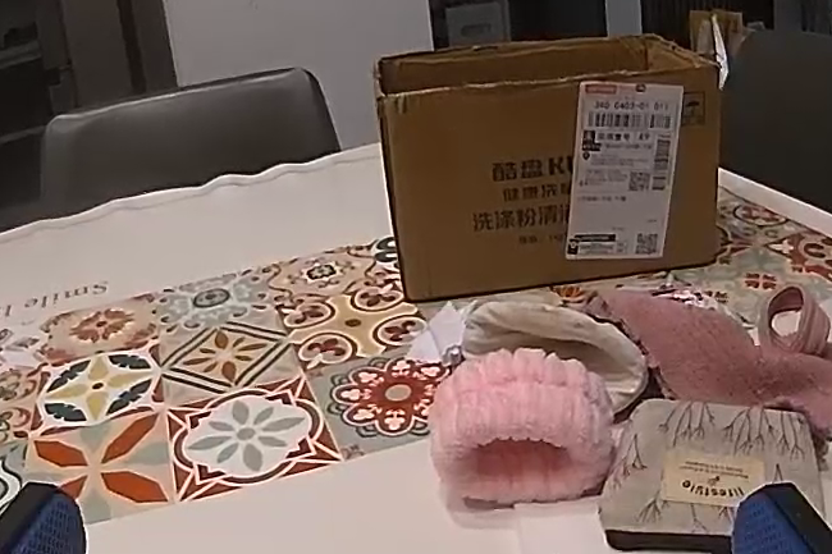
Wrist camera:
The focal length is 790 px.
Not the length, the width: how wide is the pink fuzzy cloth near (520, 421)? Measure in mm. 80 mm
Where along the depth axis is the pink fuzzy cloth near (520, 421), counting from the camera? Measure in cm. 32.8 cm
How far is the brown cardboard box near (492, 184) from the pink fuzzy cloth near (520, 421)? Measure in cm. 22.0 cm
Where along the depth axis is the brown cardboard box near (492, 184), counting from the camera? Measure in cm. 51.3 cm
